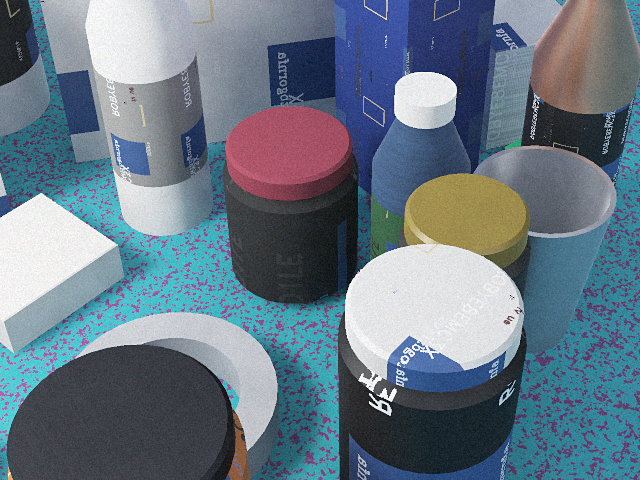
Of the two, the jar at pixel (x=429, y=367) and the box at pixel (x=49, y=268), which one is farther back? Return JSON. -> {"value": "box"}
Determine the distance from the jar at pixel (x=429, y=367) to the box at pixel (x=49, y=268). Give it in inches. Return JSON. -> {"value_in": 11.6}
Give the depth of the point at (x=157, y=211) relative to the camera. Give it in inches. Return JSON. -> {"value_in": 25.6}
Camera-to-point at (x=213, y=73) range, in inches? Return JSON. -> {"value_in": 27.4}
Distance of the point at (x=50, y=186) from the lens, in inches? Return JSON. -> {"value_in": 27.6}
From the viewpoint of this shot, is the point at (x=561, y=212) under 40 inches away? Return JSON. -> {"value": true}
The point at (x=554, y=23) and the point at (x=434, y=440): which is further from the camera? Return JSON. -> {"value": "point at (x=554, y=23)"}
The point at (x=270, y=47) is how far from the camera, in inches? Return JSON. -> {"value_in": 27.2}
